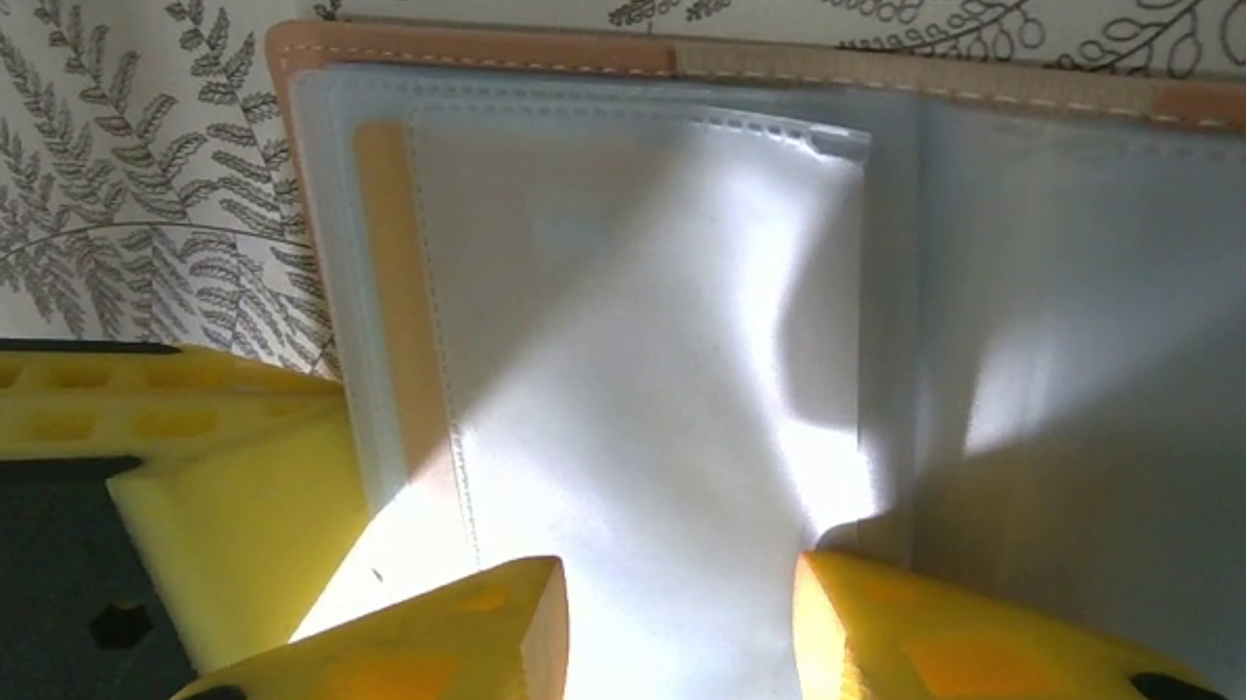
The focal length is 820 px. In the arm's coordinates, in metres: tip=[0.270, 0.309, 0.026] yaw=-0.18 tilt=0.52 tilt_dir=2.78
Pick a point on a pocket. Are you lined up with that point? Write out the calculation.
Pocket: at (381, 266)
Spot straight below the gripper: (714, 557)
Gap right in the picture ≈ -0.047 m
Gap up in the picture ≈ 0.031 m
Picture right, in the arm's axes = (cos(yaw), sin(yaw)) = (cos(-0.18), sin(-0.18)) = (0.984, -0.179)
Picture up, in the arm's axes = (-sin(yaw), cos(yaw)) = (0.179, 0.984)
Move = gap right × picture right + gap up × picture up = -0.047 × (0.984, -0.179) + 0.031 × (0.179, 0.984) = (-0.041, 0.039) m
Goal = tip + move = (0.270, 0.309) + (-0.041, 0.039) = (0.229, 0.348) m
Length of the move = √((-0.041)² + 0.039²) = 0.057 m
Lined up (within 0.02 m)? 0.057 ≥ 0.02, so no
